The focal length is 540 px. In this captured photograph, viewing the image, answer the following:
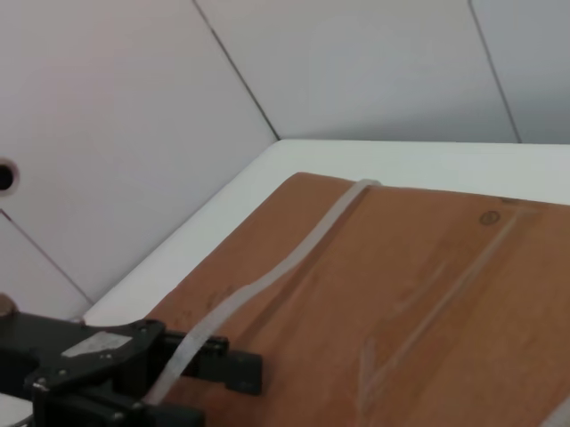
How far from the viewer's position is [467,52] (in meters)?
0.578

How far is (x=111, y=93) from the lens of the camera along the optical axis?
2.567 ft

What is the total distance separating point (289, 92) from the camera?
0.836 meters

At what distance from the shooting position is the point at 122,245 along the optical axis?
0.814 metres

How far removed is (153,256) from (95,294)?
104 mm

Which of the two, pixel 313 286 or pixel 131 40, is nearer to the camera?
pixel 313 286

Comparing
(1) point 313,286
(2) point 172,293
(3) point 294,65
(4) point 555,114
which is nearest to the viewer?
(1) point 313,286

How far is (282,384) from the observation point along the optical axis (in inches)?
10.32

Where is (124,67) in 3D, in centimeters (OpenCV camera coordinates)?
(-24.2, -21.5, 78.9)

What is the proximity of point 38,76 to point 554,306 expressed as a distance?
2.324 feet

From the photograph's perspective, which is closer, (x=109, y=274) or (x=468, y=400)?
(x=468, y=400)

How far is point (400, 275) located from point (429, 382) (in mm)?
69

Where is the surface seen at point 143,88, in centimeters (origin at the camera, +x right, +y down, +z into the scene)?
(-21.9, -18.8, 80.8)

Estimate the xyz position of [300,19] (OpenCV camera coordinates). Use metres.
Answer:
(0.013, -0.258, 0.713)

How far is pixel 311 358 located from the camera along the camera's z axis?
26.7cm

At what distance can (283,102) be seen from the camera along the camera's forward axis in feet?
2.837

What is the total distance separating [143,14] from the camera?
79.4 cm

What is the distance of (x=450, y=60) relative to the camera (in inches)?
23.60

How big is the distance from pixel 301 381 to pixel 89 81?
25.18 inches

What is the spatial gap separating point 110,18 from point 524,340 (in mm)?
731

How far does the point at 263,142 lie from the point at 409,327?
721 mm

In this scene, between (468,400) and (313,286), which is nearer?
(468,400)

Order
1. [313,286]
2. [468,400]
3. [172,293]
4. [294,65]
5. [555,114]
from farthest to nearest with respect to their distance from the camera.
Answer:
[294,65], [555,114], [172,293], [313,286], [468,400]
